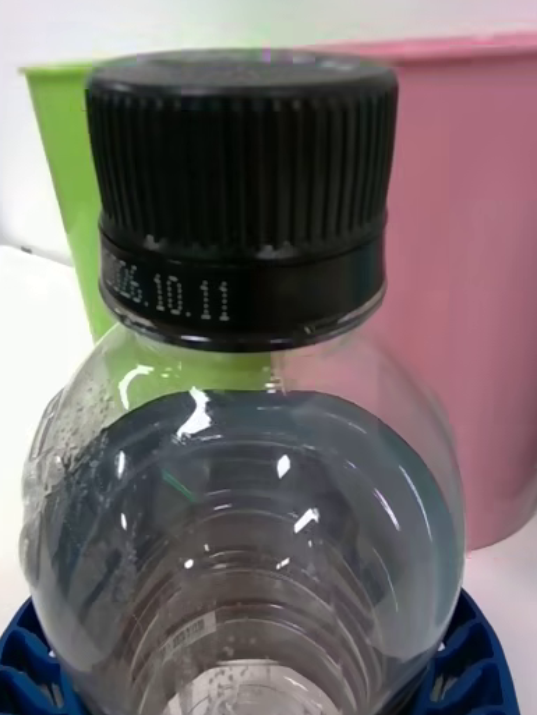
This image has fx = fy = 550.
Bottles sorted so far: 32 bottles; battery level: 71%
distance from camera to the pink bin at (500, 269)? Use a full sentence.
Answer: The z-distance from the camera to the pink bin at (500, 269) is 7.8 inches.
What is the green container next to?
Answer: The green container is next to the pink one, behind the bottle.
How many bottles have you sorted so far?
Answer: 32 bottles.
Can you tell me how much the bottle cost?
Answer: No, I can't tell its price from the photo.
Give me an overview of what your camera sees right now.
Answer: A clear plastic bottle with a ribbed black cap fills most of the view, with light glinting off its shoulder. Behind it stand a green container and a pink container on a white surface. Parts of something dark blue show at the bottom corners.
Which is farther out, the spot at pixel (36, 52) or the spot at pixel (403, 298)? Use a full sentence.
Answer: Looking at the spot at pixel (36, 52) and the spot at pixel (403, 298), the one further back is the spot at pixel (36, 52).
Tell me how far into the scene the spot at pixel (42, 276) sits, measured from the camera. Use a full sentence.
Answer: Relative to the camera, the spot at pixel (42, 276) sits at a depth of 25.8 inches.
